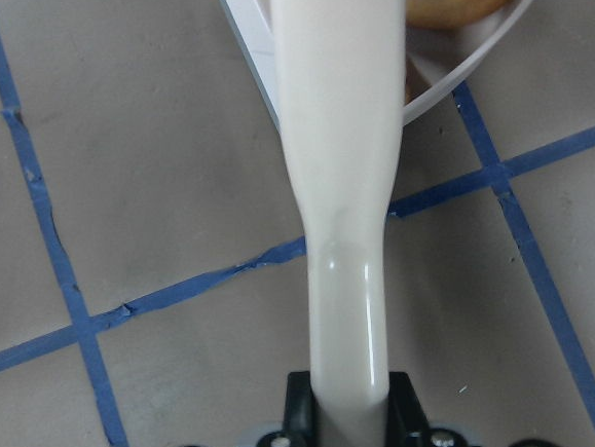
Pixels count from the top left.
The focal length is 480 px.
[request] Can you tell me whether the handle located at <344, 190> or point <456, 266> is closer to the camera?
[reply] I'd say the handle located at <344, 190>.
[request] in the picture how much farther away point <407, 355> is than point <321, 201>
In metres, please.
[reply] 0.106 meters, approximately.
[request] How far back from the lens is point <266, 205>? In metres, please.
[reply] It's roughly 0.261 meters from the lens.
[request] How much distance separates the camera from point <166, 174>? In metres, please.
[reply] Roughly 0.267 meters.
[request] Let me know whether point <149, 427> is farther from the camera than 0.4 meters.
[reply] nope
